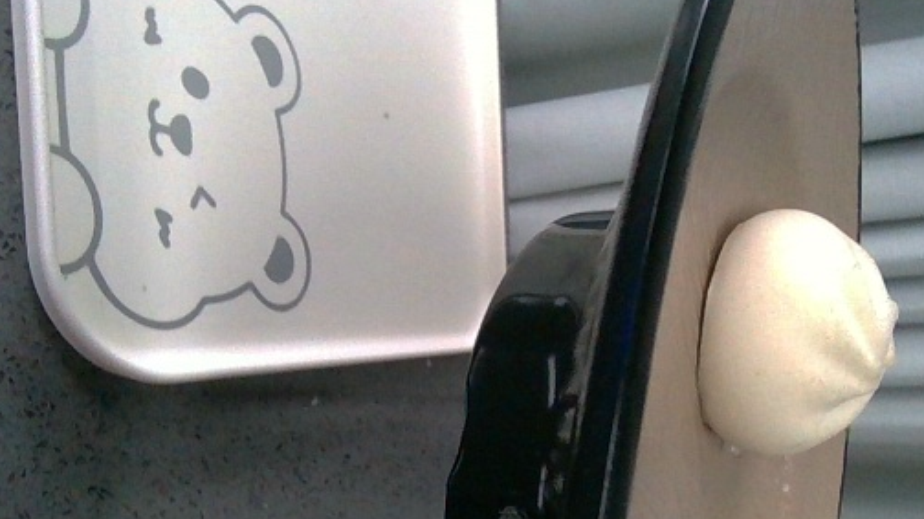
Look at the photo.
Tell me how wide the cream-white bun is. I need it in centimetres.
about 4.1 cm

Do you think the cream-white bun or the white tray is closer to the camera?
the cream-white bun

